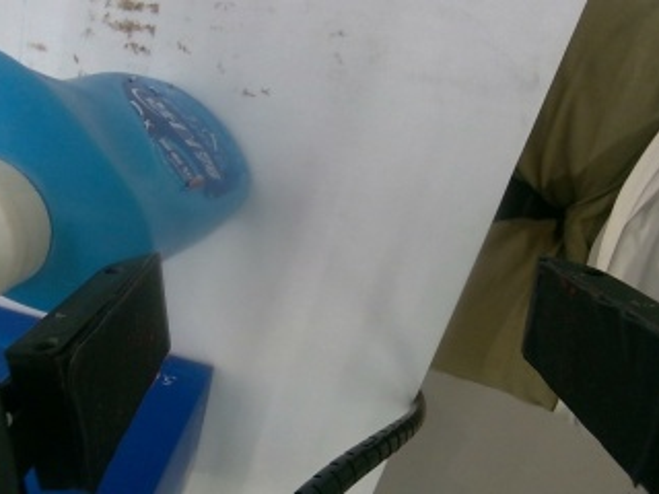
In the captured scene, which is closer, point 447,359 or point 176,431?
point 176,431

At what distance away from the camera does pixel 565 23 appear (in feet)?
0.821

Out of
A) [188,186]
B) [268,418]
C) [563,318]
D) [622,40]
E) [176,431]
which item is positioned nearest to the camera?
[563,318]

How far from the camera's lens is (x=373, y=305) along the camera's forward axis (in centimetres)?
29.3

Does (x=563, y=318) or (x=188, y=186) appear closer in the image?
(x=563, y=318)

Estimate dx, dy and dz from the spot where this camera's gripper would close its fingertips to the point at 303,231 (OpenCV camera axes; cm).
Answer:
(-1.9, -1.7, 16.6)

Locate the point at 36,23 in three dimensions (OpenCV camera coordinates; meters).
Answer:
(-0.168, -0.128, 0.245)

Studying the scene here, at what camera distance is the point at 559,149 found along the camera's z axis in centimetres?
38.3

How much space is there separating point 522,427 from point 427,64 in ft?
3.052

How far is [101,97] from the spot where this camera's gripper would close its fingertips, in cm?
10.2

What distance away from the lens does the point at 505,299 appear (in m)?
0.394

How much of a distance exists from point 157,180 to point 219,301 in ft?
0.535

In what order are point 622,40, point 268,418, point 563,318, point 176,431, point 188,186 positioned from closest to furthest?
point 563,318 → point 188,186 → point 176,431 → point 268,418 → point 622,40

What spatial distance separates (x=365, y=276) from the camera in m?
0.288

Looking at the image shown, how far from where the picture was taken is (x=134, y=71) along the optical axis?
0.252 meters

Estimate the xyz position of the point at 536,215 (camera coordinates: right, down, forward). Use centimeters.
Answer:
(18.6, -2.9, 41.5)

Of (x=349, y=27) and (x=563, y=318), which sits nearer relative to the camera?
(x=563, y=318)

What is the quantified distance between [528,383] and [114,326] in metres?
0.398

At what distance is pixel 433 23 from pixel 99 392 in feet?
0.819

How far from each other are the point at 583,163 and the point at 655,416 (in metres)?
0.361

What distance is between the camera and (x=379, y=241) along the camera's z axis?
0.282 metres

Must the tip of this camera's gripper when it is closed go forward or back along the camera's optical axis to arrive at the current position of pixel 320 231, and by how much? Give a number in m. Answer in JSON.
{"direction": "forward", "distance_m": 0.166}

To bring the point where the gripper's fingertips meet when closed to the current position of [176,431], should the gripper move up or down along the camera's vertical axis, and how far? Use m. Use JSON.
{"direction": "down", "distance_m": 0.094}

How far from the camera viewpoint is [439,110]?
0.262 meters

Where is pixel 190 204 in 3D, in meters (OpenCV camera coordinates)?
(-0.050, -0.015, 0.159)

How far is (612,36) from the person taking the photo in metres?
0.352

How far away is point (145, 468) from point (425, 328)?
0.184 m
